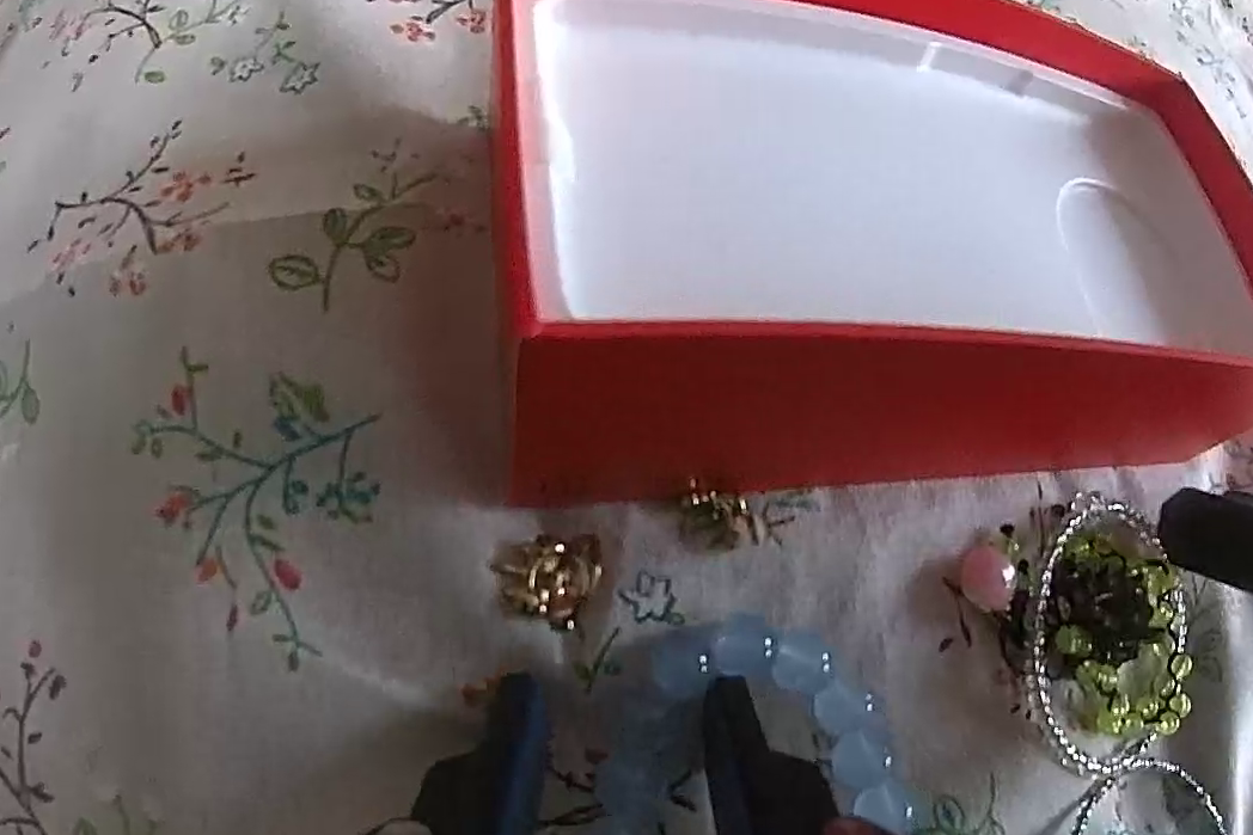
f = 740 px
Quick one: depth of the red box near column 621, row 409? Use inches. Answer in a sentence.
Along the camera's viewing axis, the red box near column 621, row 409 is 3.6 in out.

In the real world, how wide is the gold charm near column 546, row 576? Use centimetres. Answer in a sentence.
A grasp on the gold charm near column 546, row 576 requires a jaw opening of about 1.6 cm.

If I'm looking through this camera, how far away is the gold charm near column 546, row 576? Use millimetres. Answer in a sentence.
The gold charm near column 546, row 576 lies at roughly 121 mm from the camera.

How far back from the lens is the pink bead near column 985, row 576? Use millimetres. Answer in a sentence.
From where the picture was taken, the pink bead near column 985, row 576 is about 132 mm away.

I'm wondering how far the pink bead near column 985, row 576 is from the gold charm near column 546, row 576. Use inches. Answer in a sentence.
From the gold charm near column 546, row 576 to the pink bead near column 985, row 576 it is 3.4 in.

